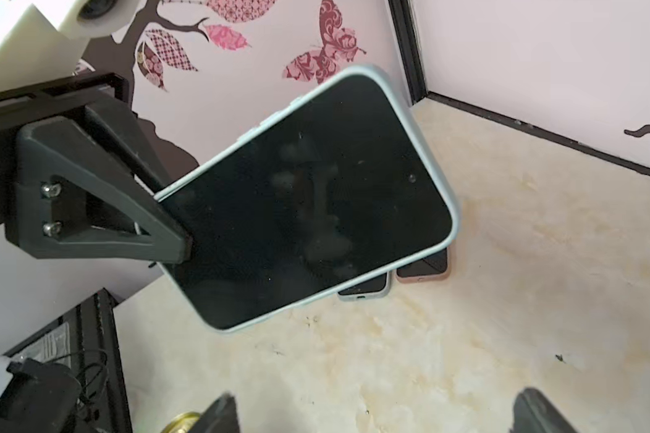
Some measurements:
<question>is the phone at pixel (324, 201) over 10 cm wide
Reply YES or NO.</question>
<answer>NO</answer>
<question>I'd like the distance from the camera to the phone at pixel (324, 201).</question>
<answer>17.1 cm</answer>
